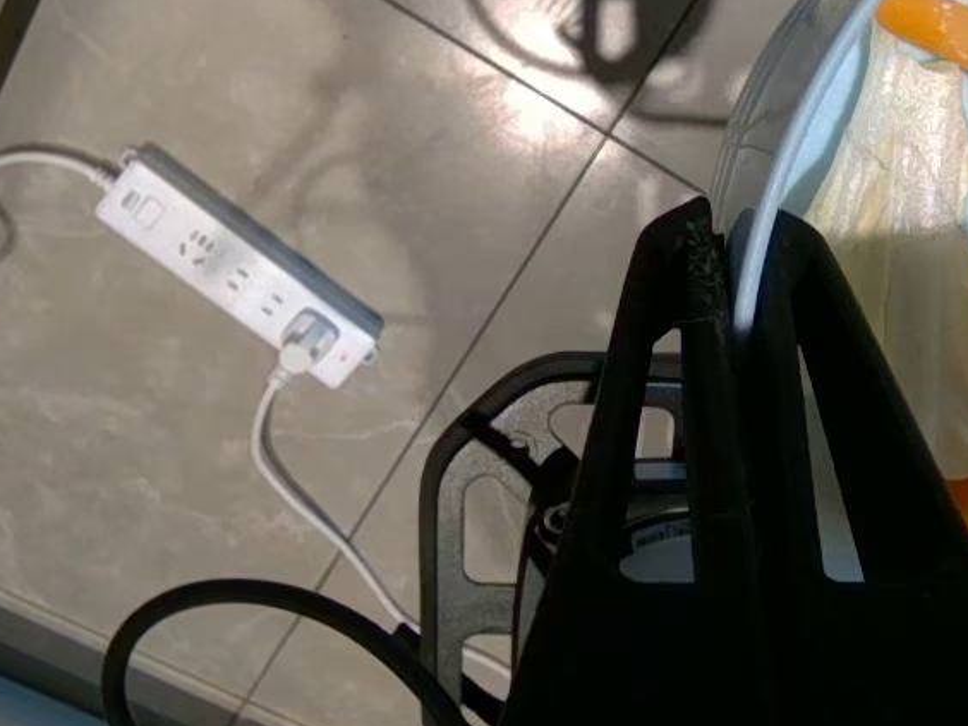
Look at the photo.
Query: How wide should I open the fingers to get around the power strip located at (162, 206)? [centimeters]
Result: 6.3 cm, roughly.
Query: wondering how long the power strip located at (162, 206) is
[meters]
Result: Approximately 0.214 m.
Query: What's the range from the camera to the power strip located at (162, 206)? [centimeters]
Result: Maybe 77.2 cm.
